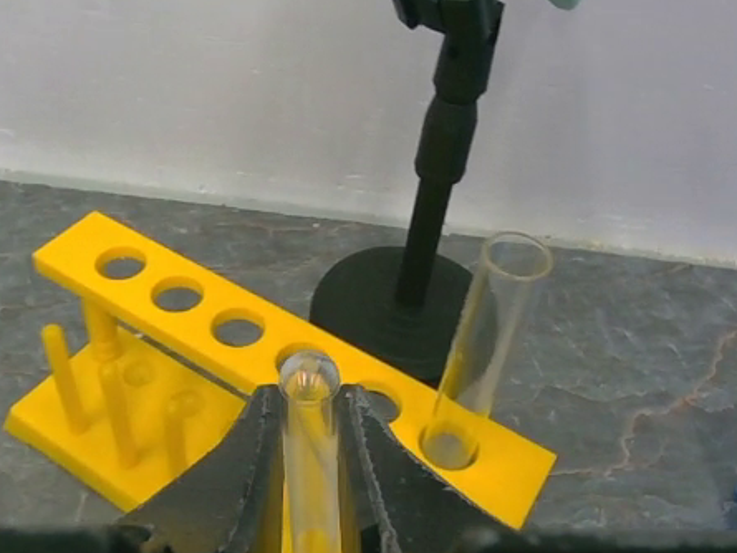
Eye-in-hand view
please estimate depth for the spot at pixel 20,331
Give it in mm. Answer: Its depth is about 384 millimeters.
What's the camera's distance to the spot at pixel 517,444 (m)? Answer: It's 0.261 meters away.
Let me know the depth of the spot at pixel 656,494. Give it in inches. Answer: 14.2 inches or so.
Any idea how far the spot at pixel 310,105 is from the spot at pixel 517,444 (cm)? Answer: Roughly 28.7 centimeters in a straight line.
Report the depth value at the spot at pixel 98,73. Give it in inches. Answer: That's 18.3 inches.
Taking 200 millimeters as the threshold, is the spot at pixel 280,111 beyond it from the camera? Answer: yes
